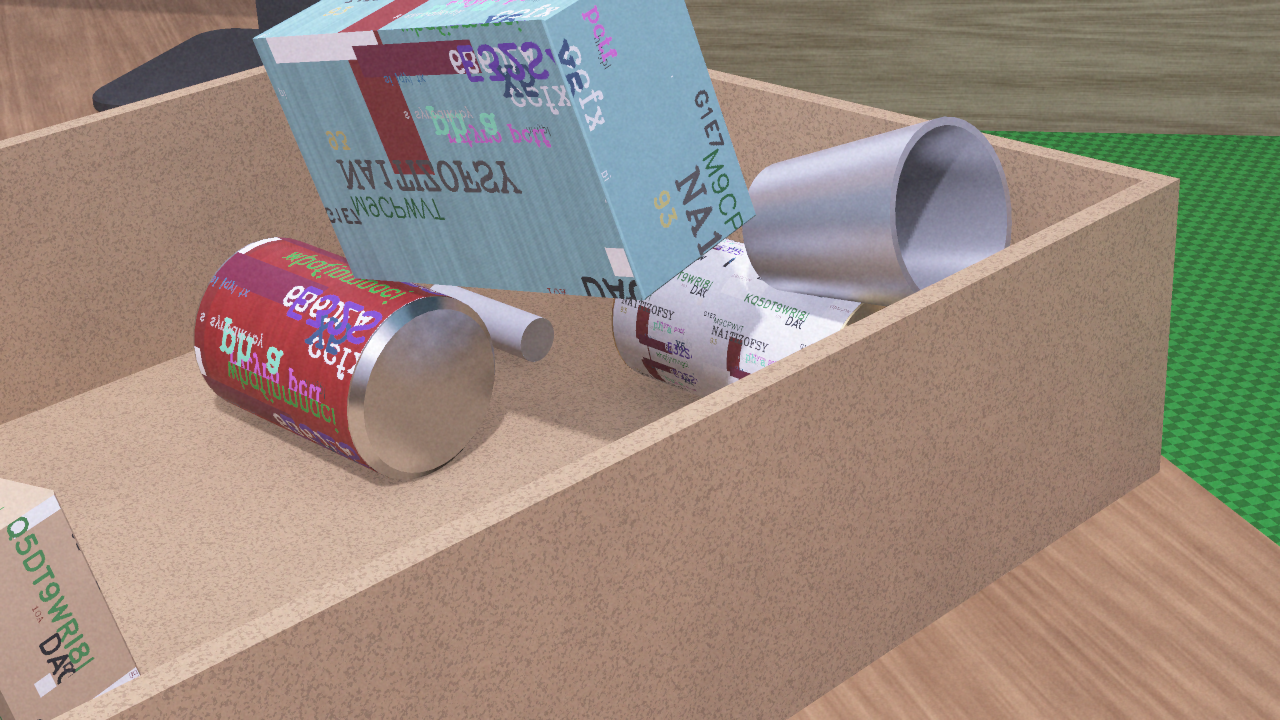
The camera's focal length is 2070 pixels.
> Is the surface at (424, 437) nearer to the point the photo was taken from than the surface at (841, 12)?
Yes.
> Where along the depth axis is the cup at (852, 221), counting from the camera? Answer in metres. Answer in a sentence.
It's roughly 0.736 meters from the lens.
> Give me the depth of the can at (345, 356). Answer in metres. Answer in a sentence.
I'd estimate 0.782 meters.
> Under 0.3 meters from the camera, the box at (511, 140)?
No.
